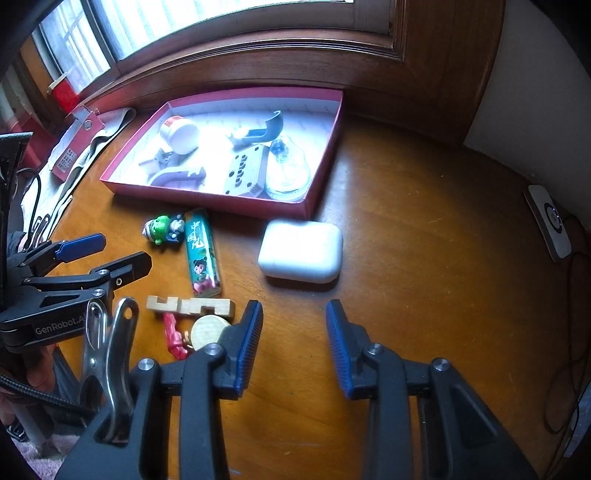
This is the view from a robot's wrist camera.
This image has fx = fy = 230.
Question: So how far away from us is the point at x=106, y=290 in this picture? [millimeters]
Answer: Roughly 92 mm.

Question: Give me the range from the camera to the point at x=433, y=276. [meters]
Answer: Roughly 0.147 m.

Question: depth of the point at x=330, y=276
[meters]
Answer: Roughly 0.142 m.

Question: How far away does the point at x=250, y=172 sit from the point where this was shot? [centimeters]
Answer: Roughly 18.2 cm.

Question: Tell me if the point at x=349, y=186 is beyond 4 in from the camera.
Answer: Yes.

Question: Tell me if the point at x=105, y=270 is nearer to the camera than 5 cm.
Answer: No.

